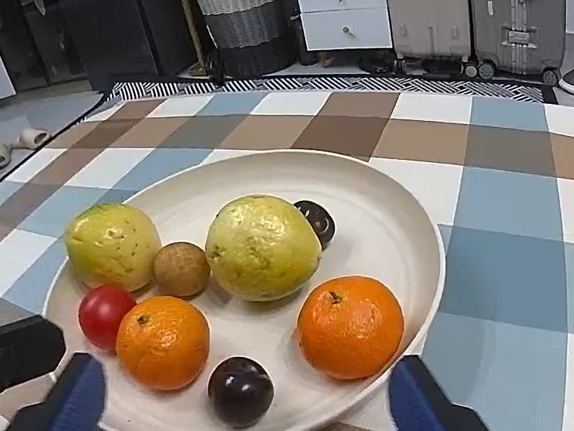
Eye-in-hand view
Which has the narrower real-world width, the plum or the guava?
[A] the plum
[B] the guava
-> A
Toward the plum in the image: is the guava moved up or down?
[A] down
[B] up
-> A
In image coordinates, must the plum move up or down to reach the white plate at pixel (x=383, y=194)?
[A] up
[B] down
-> A
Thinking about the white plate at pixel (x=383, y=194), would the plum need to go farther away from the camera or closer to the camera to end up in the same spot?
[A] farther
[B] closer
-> A
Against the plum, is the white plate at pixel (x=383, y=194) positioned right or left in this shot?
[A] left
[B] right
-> B
